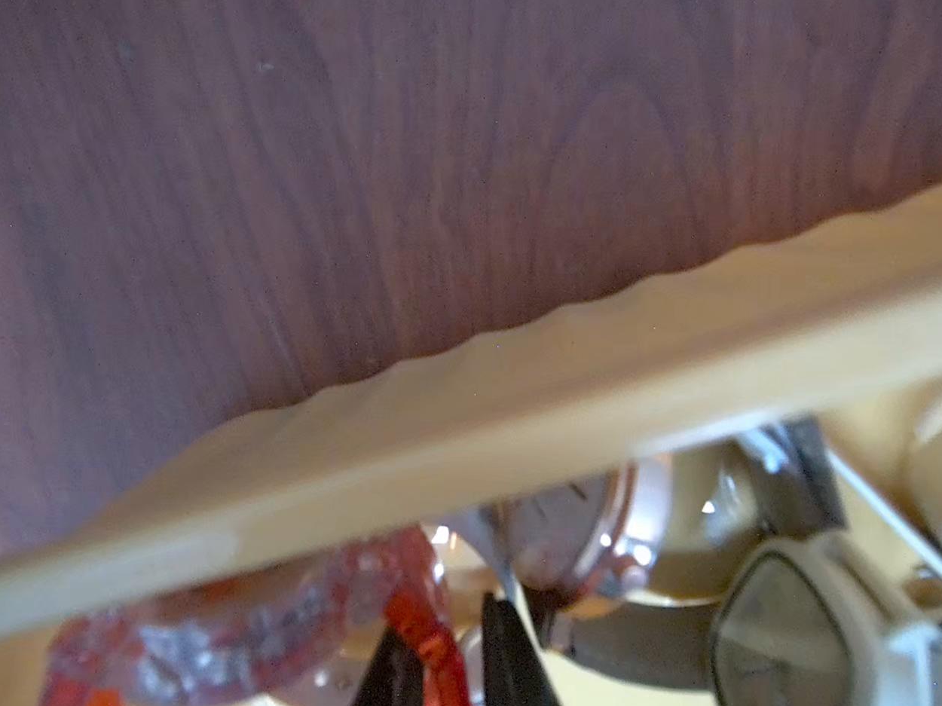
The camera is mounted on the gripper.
[request] What is the distance between the camera and the orange translucent watch at pixel column 432, row 664? Answer in a sentence.
[reply] The depth is 8.2 centimeters.
[request] How far should the hand move laterally to line up with the orange translucent watch at pixel column 432, row 664? Tell me briefly.
[reply] Approximately 0.4 centimeters to the left.
